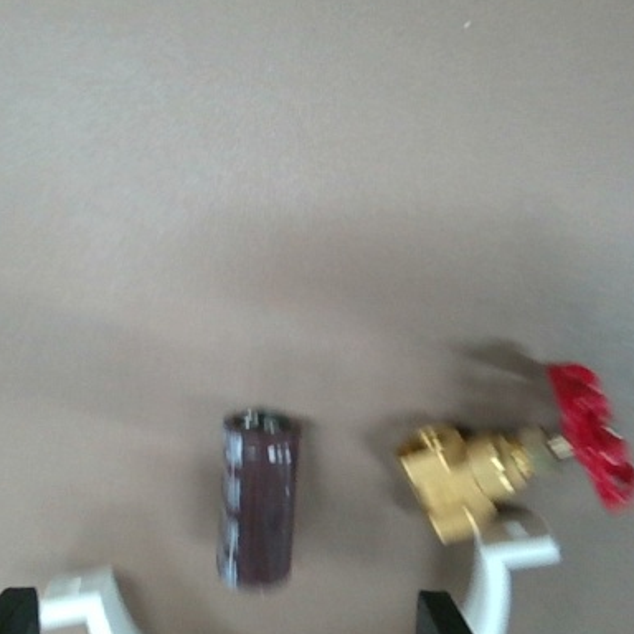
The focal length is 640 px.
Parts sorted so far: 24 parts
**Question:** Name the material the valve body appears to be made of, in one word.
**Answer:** Brass

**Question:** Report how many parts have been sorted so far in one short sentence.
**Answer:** So far, 24 parts have been sorted.

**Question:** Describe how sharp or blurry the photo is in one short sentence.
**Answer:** The photo is noticeably blurry.

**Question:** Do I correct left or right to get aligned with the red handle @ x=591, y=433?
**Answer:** right

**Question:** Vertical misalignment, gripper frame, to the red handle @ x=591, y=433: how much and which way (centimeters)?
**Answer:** 4 up

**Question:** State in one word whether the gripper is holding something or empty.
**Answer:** Empty

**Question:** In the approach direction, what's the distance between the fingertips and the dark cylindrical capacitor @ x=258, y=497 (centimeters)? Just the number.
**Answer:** 7

